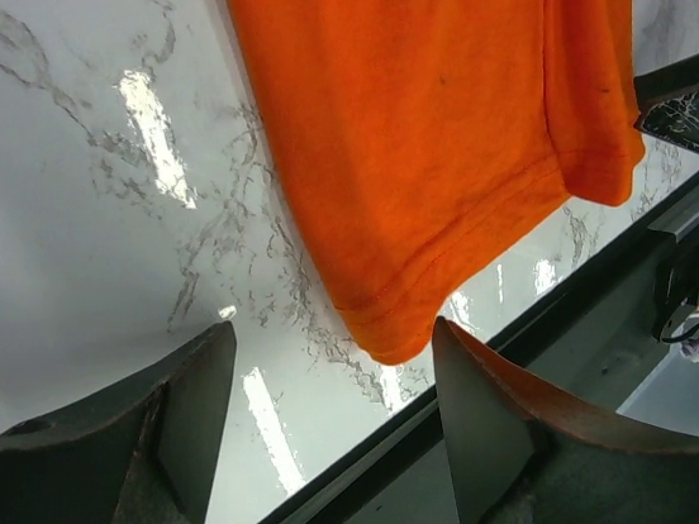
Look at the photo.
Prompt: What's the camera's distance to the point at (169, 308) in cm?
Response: 14 cm

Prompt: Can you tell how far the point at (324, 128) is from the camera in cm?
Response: 15 cm

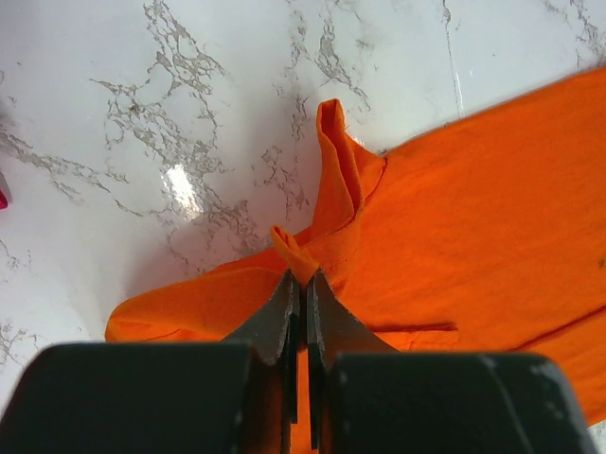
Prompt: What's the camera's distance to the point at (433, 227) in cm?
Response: 25 cm

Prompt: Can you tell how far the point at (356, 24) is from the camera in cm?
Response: 20 cm

